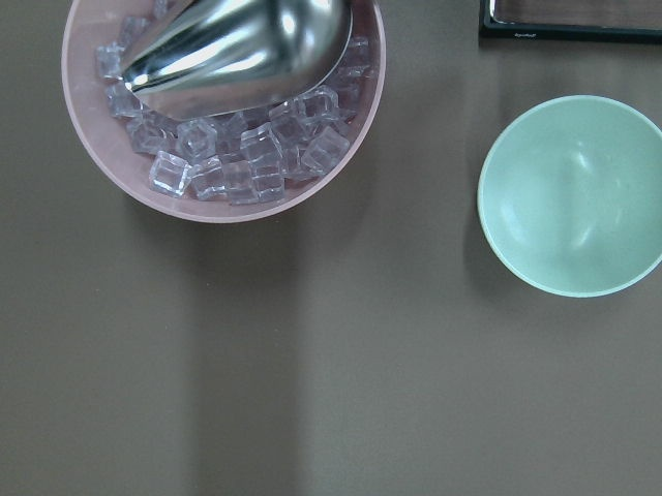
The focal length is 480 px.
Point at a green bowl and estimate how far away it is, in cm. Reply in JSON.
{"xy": [573, 195], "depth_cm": 37.1}
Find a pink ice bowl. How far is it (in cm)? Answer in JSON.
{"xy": [222, 195], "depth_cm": 34.1}
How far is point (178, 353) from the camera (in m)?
0.391
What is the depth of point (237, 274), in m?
0.389
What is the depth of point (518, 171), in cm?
36.9
